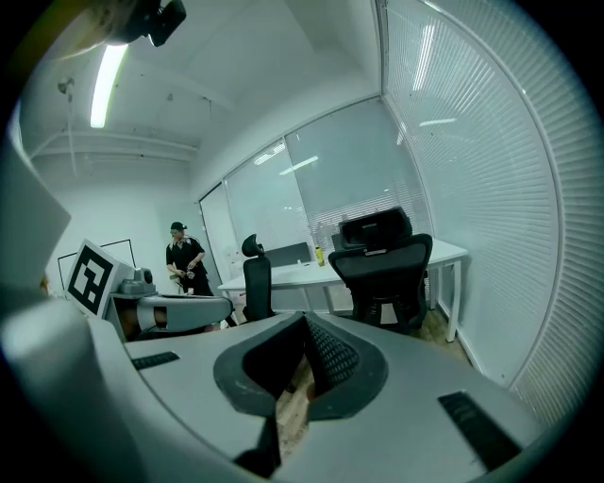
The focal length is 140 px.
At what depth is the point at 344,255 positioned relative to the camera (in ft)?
2.306

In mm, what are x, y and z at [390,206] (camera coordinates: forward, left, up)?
(1295, -870, 340)

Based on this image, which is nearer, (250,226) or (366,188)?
(366,188)

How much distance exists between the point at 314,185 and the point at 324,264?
2.979ft

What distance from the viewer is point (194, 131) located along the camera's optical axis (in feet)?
7.427

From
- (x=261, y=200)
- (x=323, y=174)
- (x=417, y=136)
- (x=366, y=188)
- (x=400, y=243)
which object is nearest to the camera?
(x=400, y=243)

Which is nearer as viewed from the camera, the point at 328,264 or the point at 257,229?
the point at 328,264

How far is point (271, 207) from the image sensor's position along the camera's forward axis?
188.7cm

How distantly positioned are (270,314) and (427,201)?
172.4 cm

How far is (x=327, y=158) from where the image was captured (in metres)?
1.489

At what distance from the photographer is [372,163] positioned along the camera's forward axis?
51.28 inches

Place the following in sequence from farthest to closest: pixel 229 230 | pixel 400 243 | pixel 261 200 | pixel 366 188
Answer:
1. pixel 229 230
2. pixel 261 200
3. pixel 366 188
4. pixel 400 243

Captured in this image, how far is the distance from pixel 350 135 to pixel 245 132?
170.3 centimetres

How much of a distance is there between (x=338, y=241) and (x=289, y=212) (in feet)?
2.333

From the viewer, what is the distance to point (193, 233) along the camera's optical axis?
8.530 feet

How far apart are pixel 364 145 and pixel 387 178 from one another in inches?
17.22

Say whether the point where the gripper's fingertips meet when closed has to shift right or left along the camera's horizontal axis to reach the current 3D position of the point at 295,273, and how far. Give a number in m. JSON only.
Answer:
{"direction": "left", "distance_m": 0.077}

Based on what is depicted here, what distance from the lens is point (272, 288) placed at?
1.261m

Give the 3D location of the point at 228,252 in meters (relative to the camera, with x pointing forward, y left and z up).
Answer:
(2.470, 1.405, -0.238)

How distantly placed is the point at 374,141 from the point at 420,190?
693mm

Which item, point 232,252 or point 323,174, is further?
point 232,252

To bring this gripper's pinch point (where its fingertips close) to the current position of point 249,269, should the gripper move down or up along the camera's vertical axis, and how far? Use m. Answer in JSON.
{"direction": "down", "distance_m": 0.216}

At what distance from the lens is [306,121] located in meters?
1.501

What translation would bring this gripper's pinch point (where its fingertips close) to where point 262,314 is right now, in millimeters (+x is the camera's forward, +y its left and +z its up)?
(867, 303, -510)

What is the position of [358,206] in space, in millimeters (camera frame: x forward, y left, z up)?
(1430, -569, 355)

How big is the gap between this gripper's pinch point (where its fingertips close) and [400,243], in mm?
633

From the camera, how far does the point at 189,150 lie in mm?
2581
